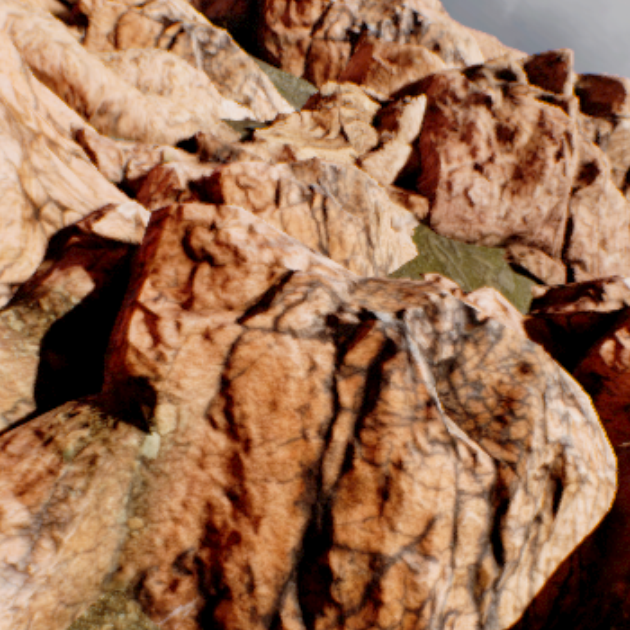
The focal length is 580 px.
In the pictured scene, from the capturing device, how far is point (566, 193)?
23695 mm

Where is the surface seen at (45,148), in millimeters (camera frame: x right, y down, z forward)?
(-7056, -4206, 16249)

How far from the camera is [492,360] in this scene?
12.0m

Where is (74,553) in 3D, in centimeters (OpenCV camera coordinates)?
(-389, 387, 889)

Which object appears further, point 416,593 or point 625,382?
point 625,382

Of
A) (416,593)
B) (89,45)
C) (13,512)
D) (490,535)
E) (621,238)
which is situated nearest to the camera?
(13,512)

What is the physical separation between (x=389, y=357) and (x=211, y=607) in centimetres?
551

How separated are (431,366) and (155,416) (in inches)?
213

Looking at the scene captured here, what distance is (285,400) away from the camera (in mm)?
10454

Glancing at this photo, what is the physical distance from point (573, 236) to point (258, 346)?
18.4m

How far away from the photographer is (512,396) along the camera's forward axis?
11461mm

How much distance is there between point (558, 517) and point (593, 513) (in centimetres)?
129

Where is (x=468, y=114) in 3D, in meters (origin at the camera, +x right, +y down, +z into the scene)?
(6.31, -7.92, 25.02)

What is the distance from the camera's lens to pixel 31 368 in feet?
38.2

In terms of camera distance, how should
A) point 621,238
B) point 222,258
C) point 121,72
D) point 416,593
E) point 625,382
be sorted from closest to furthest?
point 416,593 → point 222,258 → point 625,382 → point 121,72 → point 621,238

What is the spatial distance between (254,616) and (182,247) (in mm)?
7621

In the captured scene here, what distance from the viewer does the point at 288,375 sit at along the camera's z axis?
10670 mm

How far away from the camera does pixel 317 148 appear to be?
23385mm

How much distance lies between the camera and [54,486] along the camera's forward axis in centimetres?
896

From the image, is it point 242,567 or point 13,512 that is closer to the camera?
point 13,512

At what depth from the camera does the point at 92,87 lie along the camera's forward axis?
66.6 ft

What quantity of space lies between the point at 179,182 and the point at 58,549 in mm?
12100
